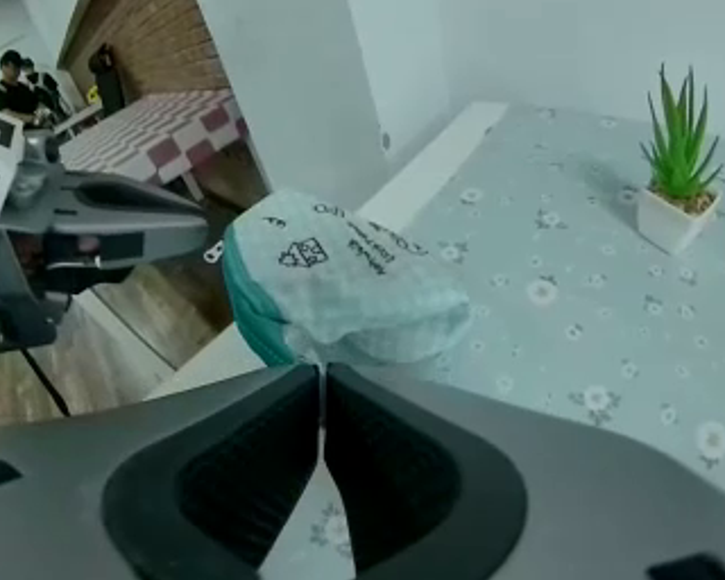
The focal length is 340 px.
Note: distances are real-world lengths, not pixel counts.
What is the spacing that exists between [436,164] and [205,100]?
0.944m

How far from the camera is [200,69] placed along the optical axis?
0.987 metres

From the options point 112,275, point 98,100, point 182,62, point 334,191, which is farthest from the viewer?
point 98,100

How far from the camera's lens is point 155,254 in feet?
0.641

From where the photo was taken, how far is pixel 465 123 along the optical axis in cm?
42.7

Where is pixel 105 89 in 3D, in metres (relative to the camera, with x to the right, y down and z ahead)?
(-1.688, -1.226, 1.588)

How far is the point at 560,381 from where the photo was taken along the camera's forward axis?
0.208m

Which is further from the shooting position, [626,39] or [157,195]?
[626,39]

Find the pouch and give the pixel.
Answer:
(336, 284)

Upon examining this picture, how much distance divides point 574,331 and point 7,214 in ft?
1.180

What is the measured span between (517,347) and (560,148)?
0.261 m

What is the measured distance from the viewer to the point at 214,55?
2.878 ft

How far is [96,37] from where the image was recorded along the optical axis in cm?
144.1

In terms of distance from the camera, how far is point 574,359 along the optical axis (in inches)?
8.42

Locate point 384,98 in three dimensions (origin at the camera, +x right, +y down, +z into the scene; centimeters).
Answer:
(3.5, -26.2, 42.3)

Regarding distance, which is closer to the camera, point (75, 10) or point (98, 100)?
point (75, 10)

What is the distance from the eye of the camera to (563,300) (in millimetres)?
240

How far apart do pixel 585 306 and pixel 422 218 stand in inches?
6.41
